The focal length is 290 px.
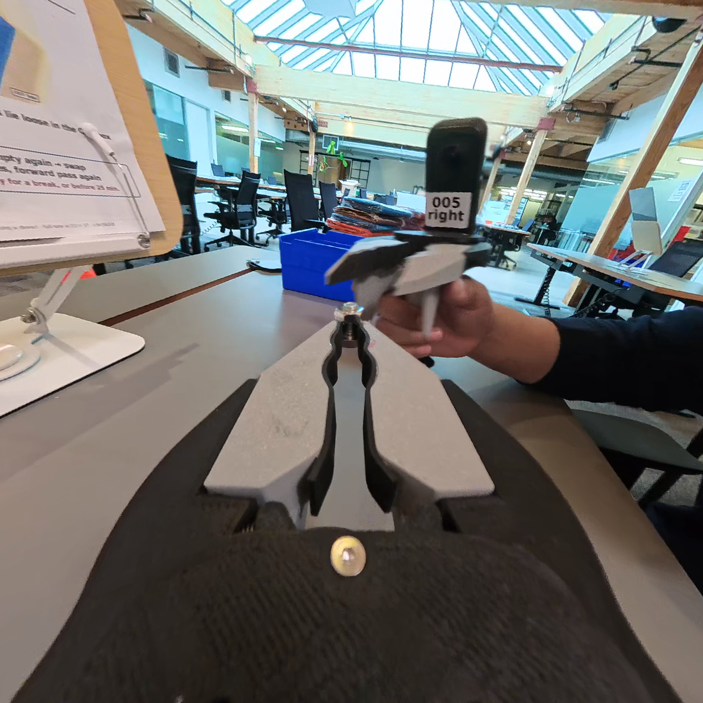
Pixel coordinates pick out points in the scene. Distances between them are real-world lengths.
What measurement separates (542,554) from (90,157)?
0.37 meters

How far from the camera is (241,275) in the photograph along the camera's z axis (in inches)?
25.50

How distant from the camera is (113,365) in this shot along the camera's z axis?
1.005ft

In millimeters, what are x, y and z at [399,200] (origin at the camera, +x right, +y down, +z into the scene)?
(562, -1782, 3472)

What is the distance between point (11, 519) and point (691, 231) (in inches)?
257.50

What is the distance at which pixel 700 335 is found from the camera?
0.29 m

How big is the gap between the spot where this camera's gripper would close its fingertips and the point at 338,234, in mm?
630

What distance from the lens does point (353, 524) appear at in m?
0.20

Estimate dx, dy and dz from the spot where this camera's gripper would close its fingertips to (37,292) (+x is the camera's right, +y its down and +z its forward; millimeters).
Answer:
(-461, -73, 281)

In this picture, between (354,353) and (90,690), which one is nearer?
(90,690)

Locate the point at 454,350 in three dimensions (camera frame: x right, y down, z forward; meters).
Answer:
(0.105, -0.001, 0.301)

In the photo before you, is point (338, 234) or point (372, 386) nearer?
point (372, 386)

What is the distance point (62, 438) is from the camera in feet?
0.73

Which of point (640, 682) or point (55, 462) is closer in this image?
point (640, 682)

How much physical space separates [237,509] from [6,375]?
0.35 meters

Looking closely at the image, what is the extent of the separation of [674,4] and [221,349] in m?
5.16

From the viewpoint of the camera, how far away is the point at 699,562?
24.9 centimetres

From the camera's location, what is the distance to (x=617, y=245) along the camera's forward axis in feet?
12.49

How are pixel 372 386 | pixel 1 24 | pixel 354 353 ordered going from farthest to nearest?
pixel 354 353 > pixel 1 24 > pixel 372 386

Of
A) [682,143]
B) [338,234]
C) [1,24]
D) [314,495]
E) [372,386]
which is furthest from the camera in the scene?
[682,143]

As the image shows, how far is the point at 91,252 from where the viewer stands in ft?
0.77

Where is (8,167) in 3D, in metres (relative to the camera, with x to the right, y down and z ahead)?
(-0.233, -0.125, 0.200)

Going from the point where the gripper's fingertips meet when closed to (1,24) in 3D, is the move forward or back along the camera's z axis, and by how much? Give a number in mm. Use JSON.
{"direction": "forward", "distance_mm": 45}

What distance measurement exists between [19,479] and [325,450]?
0.25 metres

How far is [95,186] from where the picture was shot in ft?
0.82

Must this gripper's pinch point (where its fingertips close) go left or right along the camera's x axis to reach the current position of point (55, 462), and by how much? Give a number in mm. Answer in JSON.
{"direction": "left", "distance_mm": 205}

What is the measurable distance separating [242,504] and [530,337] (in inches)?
13.22
